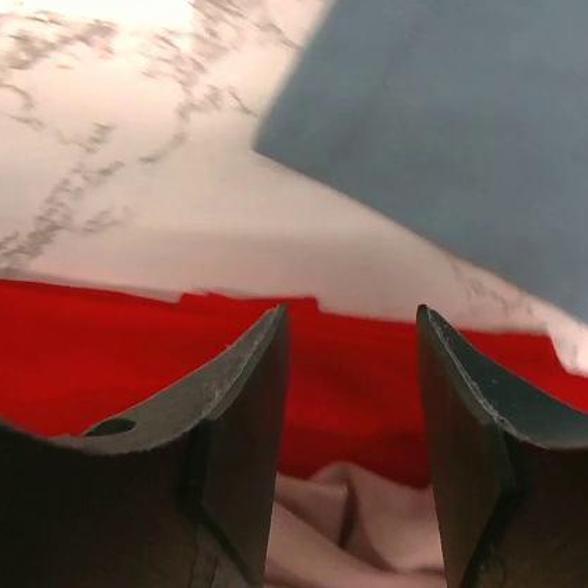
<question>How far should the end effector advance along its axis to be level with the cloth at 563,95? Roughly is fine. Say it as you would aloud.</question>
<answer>seventy-five millimetres</answer>
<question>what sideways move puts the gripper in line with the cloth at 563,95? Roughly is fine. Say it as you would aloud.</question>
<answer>right seventy millimetres</answer>
